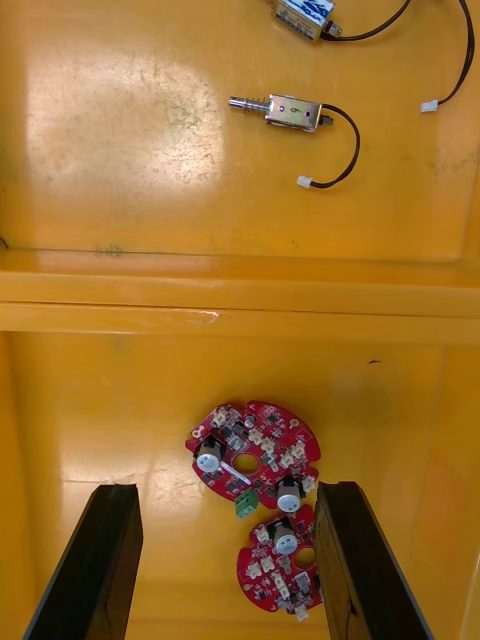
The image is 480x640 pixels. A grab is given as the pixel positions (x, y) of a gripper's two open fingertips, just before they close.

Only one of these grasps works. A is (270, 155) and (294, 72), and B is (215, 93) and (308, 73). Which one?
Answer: A

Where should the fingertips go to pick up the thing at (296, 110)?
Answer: [[265, 145], [279, 79]]

